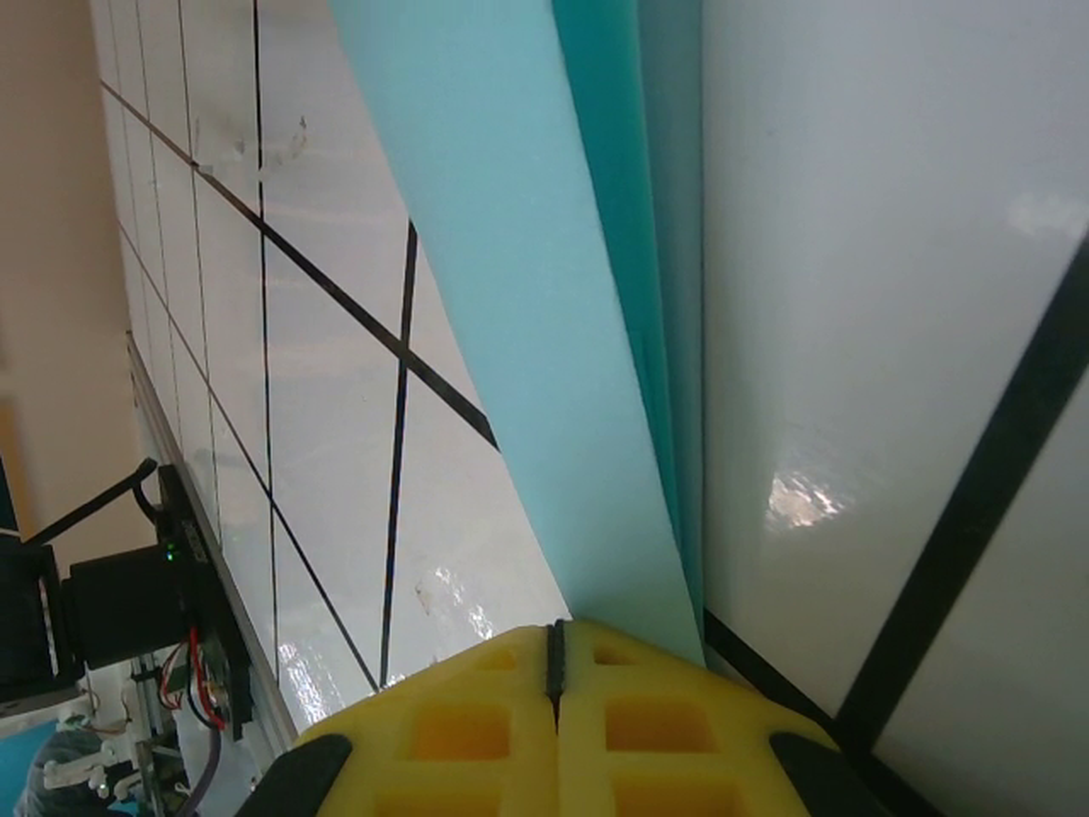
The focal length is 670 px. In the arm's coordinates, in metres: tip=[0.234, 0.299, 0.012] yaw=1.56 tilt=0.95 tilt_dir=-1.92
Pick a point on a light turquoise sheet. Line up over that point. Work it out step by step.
Light turquoise sheet: at (463, 80)
Going straight down, the gripper lands at: (597, 647)
Error right in the picture ≈ -0.012 m
Error up in the picture ≈ 0.077 m
Picture right, in the arm's axes = (cos(yaw), sin(yaw)) = (cos(1.56), sin(1.56)) = (0.011, 1.000)
Picture up, in the arm's axes = (-sin(yaw), cos(yaw)) = (-1.000, 0.011)
Move = error right × picture right + error up × picture up = -0.012 × (0.011, 1.000) + 0.077 × (-1.000, 0.011) = (-0.077, -0.011) m
Target = tip + move = (0.234, 0.299) + (-0.077, -0.011) = (0.157, 0.288) m
Length of the move = √((-0.077)² + (-0.011)²) = 0.078 m
Lined up already (within 0.02 m)? 0.078 ≥ 0.02, so no
